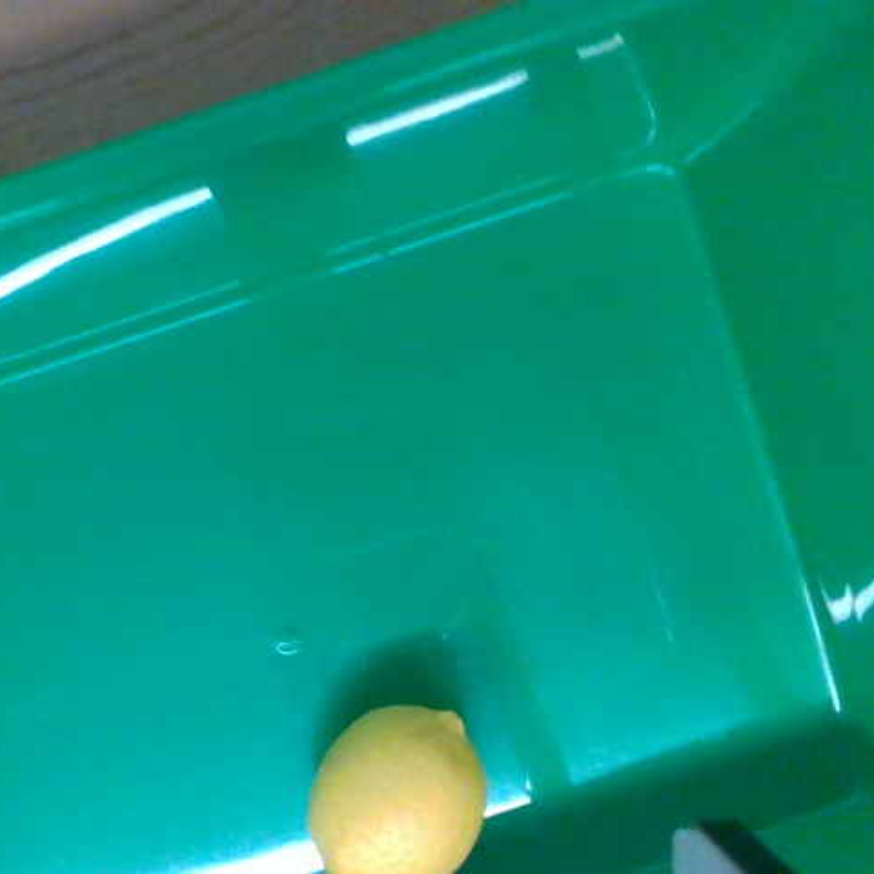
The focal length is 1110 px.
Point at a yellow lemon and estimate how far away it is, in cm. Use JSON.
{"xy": [397, 792], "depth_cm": 33.3}
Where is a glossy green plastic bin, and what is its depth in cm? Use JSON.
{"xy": [447, 372], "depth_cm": 37.2}
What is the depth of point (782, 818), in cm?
38.5
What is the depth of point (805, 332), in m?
0.329
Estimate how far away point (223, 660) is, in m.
0.383
